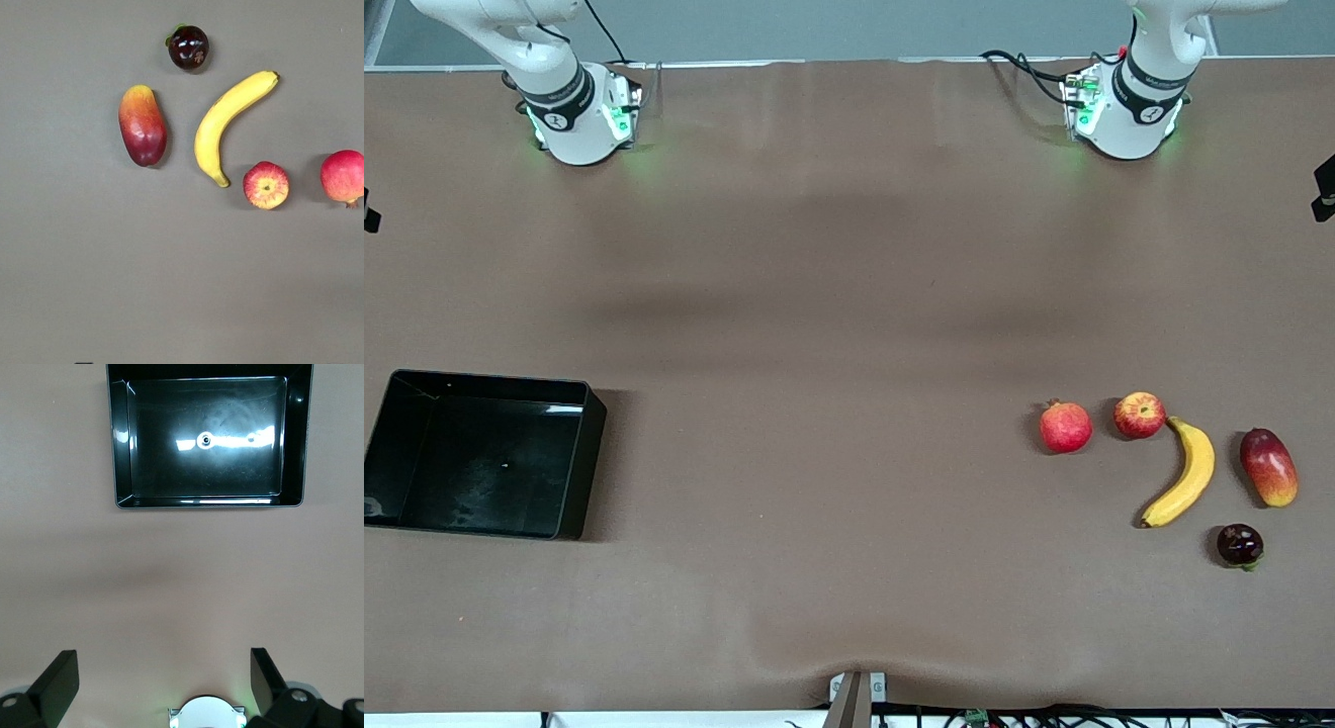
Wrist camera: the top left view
The apple at x=266, y=186 — how wide is it in reality? In centimetres, please. Roughly is fine. Leave out the unit.
7

From where this photo was taken, how far away is the apple at x=266, y=186? In centimetres, please. Roughly is fine. Leave out the unit.
58

